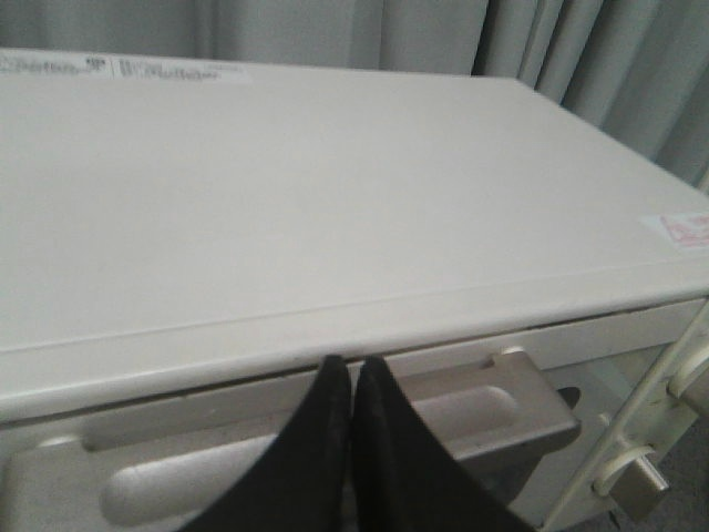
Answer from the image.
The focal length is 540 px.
Question: How big is the gap between the gripper tips and the door handle at x=478, y=419? Write numbers in words.
Answer: four centimetres

